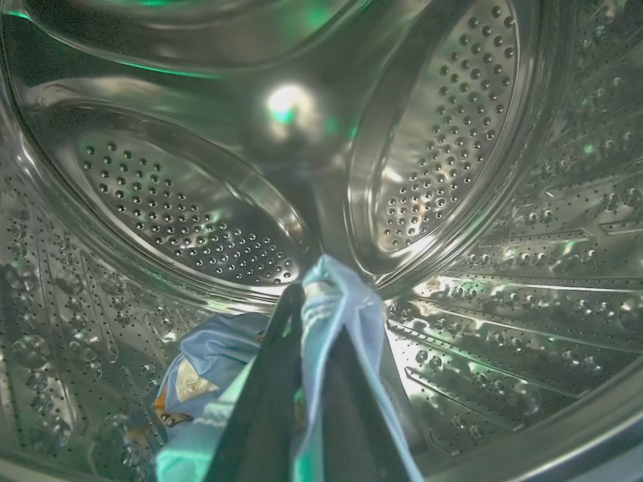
Prompt: From the camera's point of view, is the point at (211, 285) more than 300 mm away?
Response: Yes.

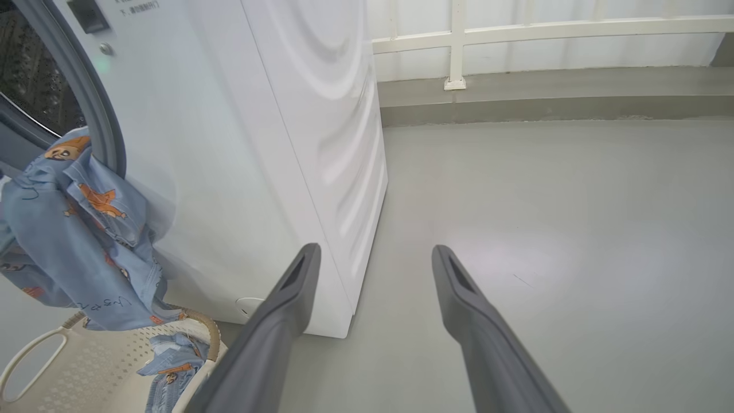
Prompt: From the camera's point of view, is the low white fence seen at (515, 28) more than 600 mm away?
Response: Yes.

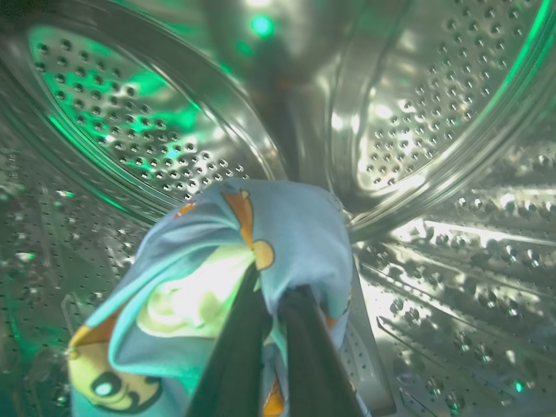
Prompt: From the camera's point of view, is the point at (403, 196) more than 700 mm away?
Response: No.

